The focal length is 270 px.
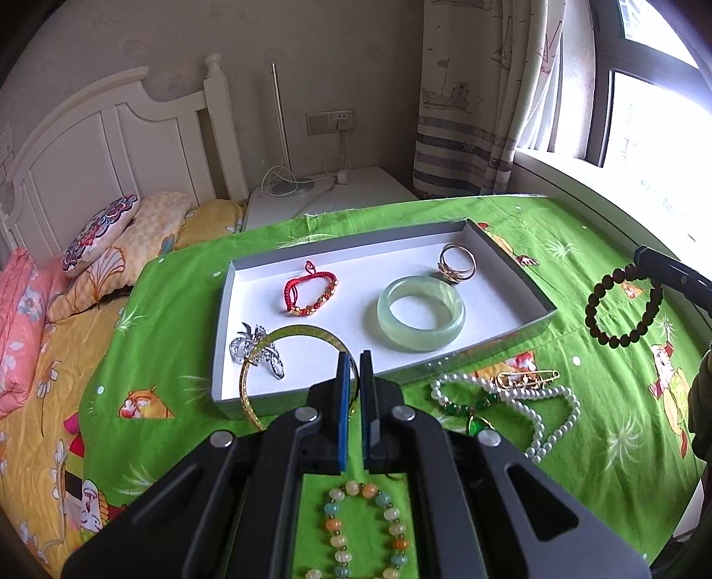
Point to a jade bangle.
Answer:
(421,313)

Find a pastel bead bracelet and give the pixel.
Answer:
(363, 530)

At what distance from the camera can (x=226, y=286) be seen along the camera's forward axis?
249 millimetres

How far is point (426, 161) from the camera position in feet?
2.497

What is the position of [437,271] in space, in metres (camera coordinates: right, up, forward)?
(0.091, 0.025, 0.293)

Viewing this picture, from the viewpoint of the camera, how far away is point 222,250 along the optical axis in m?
0.351

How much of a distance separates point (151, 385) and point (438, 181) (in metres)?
0.844

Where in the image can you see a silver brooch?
(258, 352)

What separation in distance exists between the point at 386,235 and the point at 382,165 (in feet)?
2.825

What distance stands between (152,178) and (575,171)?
1.339m

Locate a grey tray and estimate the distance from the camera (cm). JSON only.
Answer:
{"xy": [225, 312], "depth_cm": 23.1}

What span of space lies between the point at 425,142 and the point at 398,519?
34.71 inches

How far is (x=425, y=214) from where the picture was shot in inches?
15.51

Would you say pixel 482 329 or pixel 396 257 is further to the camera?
pixel 396 257

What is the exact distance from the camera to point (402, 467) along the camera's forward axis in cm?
6.5

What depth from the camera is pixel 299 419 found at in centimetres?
7.7

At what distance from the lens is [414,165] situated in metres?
0.814

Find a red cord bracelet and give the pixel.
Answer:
(309, 292)

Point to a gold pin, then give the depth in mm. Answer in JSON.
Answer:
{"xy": [527, 379], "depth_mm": 186}

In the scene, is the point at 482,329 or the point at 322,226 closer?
the point at 482,329

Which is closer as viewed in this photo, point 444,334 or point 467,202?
point 444,334

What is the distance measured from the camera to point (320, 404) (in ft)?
0.292

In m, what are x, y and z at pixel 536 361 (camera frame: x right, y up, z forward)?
(0.160, -0.060, 0.199)
